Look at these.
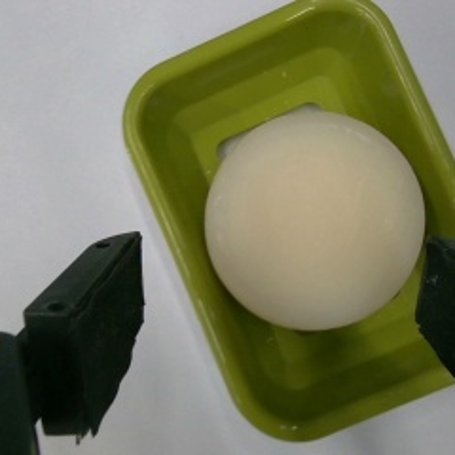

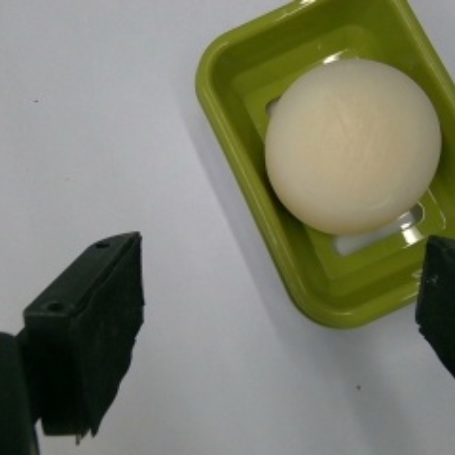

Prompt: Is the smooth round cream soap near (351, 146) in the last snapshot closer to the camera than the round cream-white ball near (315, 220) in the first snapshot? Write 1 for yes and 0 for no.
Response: 0

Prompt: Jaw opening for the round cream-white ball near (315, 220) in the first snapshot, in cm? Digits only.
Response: 6.3

